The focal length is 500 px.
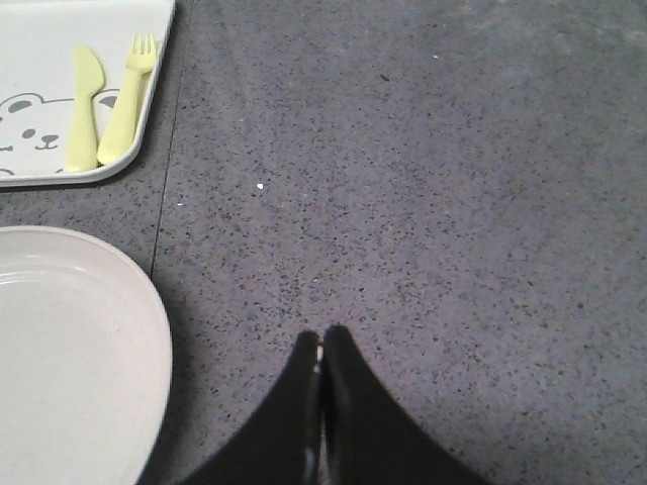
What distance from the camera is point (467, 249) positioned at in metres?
0.304

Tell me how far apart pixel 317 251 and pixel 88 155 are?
0.179 metres

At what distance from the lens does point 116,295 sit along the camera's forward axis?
273mm

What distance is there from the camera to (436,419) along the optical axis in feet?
0.783

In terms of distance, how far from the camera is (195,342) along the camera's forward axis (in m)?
0.268

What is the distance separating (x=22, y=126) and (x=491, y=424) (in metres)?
0.378

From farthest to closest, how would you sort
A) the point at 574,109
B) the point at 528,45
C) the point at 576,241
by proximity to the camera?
the point at 528,45 > the point at 574,109 > the point at 576,241

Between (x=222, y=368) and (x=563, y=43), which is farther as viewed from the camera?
(x=563, y=43)

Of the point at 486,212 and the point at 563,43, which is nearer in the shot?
the point at 486,212

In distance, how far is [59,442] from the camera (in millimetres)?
235

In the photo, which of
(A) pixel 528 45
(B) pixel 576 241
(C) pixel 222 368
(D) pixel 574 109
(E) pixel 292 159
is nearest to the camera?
(C) pixel 222 368

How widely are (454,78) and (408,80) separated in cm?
3.8

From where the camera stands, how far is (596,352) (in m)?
0.259

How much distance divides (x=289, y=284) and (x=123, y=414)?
0.351 ft

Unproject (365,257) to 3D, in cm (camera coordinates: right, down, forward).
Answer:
(2.7, 1.6, 30.1)

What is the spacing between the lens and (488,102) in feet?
1.305

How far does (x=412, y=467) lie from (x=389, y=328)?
0.210 m

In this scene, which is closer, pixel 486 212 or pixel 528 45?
pixel 486 212

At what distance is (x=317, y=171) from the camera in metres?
0.350

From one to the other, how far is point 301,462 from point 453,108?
0.368m

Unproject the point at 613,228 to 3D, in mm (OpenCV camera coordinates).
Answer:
(182, -1, 312)

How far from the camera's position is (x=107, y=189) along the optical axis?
13.43 inches

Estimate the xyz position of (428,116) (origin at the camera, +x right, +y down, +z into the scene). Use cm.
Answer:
(8.3, -8.9, 38.7)
